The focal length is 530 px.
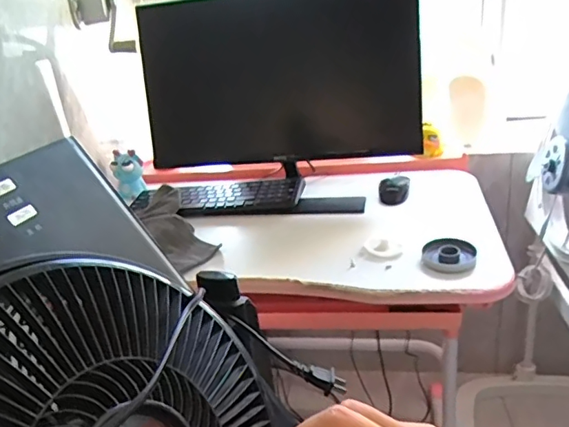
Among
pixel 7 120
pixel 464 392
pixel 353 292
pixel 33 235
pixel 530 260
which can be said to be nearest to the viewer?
pixel 33 235

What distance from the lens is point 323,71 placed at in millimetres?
1128

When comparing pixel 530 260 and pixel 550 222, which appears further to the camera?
pixel 530 260

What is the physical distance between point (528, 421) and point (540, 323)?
305 millimetres

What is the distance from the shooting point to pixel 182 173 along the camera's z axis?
128.1 centimetres

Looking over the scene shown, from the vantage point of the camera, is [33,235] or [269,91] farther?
[269,91]

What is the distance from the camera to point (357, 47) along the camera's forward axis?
41.43 inches

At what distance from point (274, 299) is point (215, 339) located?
0.366 m

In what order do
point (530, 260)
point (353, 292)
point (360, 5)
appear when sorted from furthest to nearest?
point (530, 260), point (360, 5), point (353, 292)

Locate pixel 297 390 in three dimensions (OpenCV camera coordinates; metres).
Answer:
(0.038, 0.503, 1.506)

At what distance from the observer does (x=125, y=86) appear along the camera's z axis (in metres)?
1.165

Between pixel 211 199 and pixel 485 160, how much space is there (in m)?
0.664

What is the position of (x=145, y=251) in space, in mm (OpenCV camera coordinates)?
(-126, 34, 479)

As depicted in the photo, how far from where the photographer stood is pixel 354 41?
1.050 metres

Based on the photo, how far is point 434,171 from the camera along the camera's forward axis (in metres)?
1.101

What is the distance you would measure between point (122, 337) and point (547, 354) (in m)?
1.304

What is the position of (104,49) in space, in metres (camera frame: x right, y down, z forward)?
(-0.389, -0.355, 1.143)

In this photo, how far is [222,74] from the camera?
119.9cm

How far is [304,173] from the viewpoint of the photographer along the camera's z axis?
1180 mm

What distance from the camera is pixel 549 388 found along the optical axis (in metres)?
1.422

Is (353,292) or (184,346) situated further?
(353,292)

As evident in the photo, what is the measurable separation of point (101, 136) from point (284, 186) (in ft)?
1.620

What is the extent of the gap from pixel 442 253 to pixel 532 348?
29.55 inches
